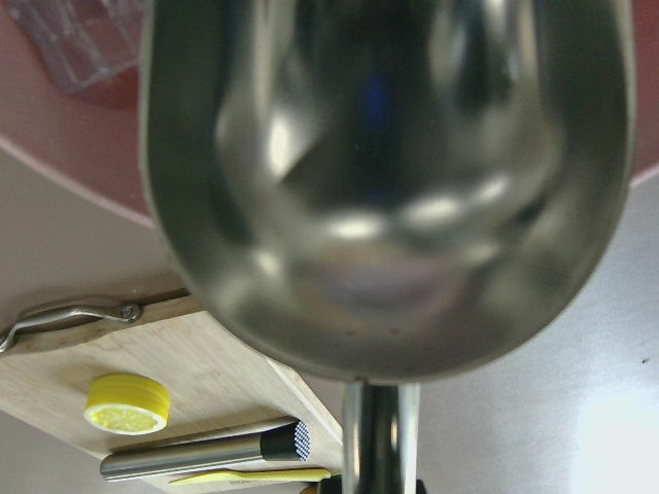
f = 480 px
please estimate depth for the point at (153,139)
10.8 cm from the camera.
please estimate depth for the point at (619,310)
33.4 cm from the camera.
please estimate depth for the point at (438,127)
12.3 cm from the camera.
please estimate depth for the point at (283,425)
41.4 cm from the camera.
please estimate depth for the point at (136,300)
31.3 cm from the camera.
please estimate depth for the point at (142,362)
33.8 cm from the camera.
